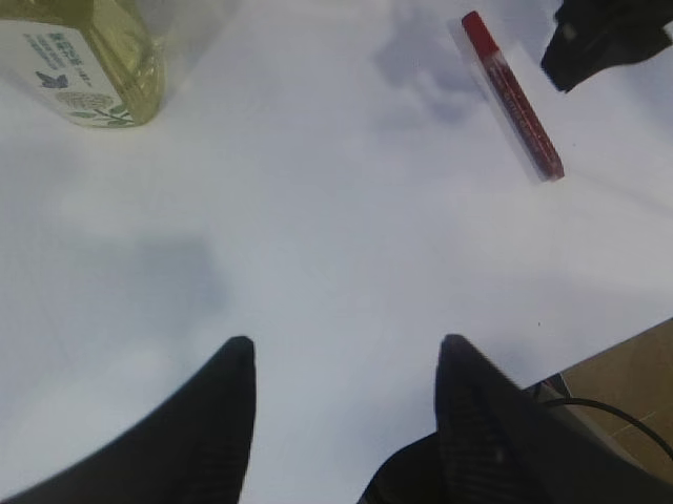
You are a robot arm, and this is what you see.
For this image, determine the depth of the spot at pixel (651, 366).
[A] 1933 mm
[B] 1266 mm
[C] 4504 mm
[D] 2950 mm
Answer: B
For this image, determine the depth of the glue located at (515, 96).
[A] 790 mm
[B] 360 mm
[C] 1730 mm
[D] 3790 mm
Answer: B
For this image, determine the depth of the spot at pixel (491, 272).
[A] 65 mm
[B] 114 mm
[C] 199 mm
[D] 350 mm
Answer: D
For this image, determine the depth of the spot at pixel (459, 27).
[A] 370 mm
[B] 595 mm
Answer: A
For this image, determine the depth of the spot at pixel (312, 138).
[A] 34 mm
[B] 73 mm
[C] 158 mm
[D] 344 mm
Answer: D
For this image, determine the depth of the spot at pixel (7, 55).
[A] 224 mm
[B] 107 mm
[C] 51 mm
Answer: A
